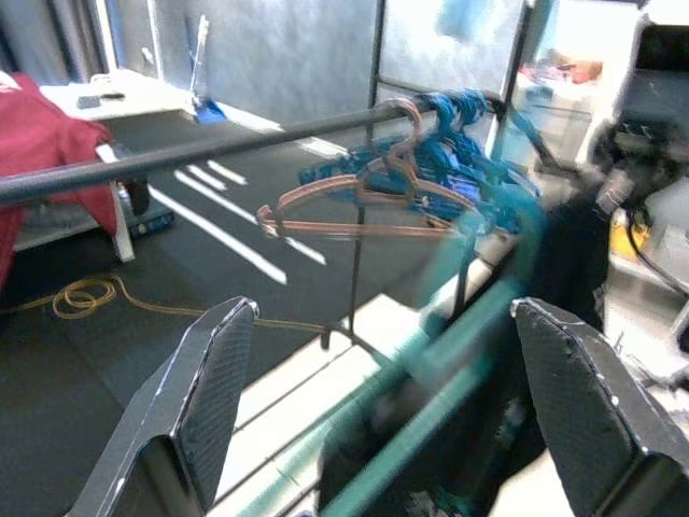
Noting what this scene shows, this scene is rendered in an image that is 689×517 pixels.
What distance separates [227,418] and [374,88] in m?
0.963

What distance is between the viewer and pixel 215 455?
79mm

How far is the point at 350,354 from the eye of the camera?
124.9cm

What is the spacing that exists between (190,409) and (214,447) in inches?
0.44

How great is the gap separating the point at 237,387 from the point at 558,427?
65 millimetres

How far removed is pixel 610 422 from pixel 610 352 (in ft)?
0.048

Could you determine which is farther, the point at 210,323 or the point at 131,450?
the point at 210,323

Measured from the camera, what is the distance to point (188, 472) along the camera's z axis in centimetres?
7.0

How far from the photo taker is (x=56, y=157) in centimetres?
115.6

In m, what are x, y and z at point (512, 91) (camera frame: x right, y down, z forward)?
(0.306, -0.303, 0.796)

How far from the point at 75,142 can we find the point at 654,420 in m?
1.379

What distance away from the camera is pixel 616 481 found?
0.225ft

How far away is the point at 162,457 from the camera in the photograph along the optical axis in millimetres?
67

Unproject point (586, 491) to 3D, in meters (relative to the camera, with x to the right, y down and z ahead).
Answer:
(0.041, 0.040, 0.074)

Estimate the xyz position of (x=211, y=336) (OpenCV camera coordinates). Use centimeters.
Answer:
(-2.6, 1.5, 8.6)

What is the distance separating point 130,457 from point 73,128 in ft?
4.608

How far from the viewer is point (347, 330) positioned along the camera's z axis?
1199mm

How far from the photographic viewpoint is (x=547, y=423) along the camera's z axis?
0.089 m

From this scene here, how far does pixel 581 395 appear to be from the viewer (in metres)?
0.078
